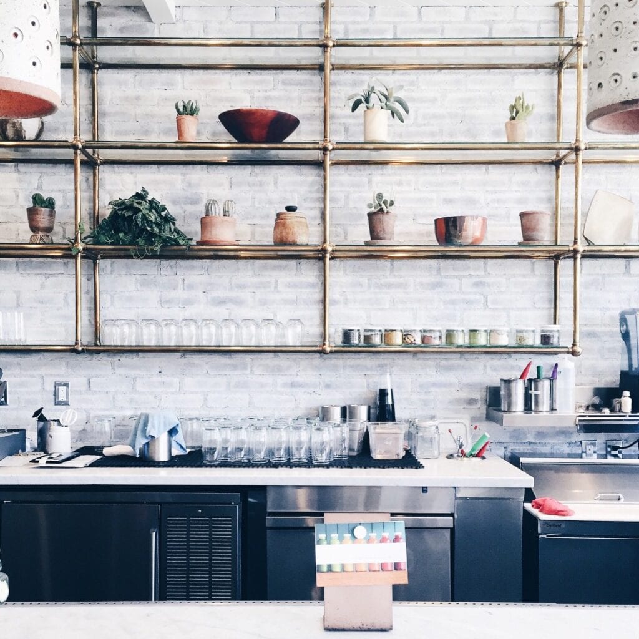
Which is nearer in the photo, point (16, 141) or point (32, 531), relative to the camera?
point (32, 531)

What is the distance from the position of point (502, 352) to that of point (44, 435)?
2294 millimetres

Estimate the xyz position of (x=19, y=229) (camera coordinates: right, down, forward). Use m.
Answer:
(-1.62, -0.49, 3.28)

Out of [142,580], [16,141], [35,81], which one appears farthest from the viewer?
[16,141]

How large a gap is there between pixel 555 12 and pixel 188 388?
2796 millimetres

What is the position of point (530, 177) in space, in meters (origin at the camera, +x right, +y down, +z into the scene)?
(1.14, -0.76, 3.27)

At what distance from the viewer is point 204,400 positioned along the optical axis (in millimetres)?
3254

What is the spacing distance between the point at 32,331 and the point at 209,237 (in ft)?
3.72

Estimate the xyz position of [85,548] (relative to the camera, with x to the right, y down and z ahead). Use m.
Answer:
(-0.97, 0.94, 2.51)

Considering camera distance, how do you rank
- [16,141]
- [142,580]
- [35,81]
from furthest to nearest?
1. [16,141]
2. [142,580]
3. [35,81]

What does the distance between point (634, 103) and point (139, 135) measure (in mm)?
2785

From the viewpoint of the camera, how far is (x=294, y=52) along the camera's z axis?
128 inches

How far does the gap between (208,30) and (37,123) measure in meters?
1.02

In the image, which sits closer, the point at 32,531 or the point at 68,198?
the point at 32,531

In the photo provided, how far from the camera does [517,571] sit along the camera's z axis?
249 centimetres

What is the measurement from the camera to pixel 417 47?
3.22 metres

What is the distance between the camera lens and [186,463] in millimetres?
2754

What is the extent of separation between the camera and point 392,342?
302cm

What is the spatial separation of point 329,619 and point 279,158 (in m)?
2.47

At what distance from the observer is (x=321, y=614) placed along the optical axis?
4.22ft

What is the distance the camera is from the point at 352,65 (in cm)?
322

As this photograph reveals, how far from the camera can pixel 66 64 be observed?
3203 mm
